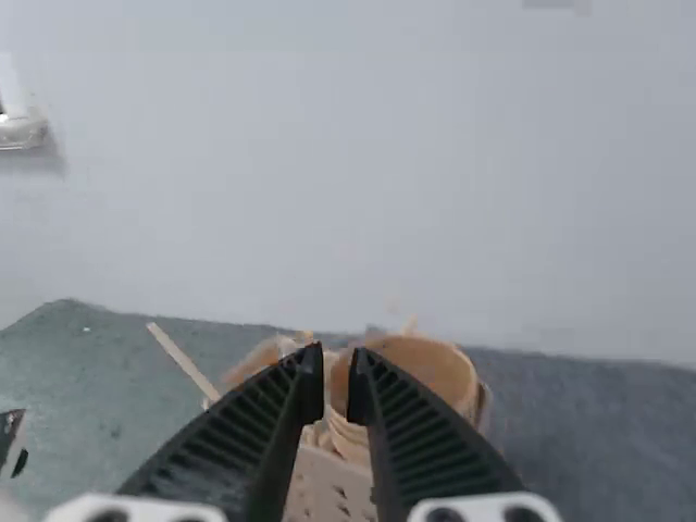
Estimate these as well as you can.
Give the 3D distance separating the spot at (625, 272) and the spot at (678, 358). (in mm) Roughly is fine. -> around 123 millimeters
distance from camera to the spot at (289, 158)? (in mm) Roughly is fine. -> around 553 millimeters
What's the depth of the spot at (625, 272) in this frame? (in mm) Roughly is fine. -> around 499 millimeters
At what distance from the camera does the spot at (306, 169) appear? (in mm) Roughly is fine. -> around 553 millimeters
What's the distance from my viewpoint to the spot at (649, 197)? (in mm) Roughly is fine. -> around 455 millimeters
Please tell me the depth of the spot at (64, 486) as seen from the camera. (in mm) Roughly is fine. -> around 482 millimeters
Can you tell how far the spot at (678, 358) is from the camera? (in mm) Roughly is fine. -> around 529 millimeters
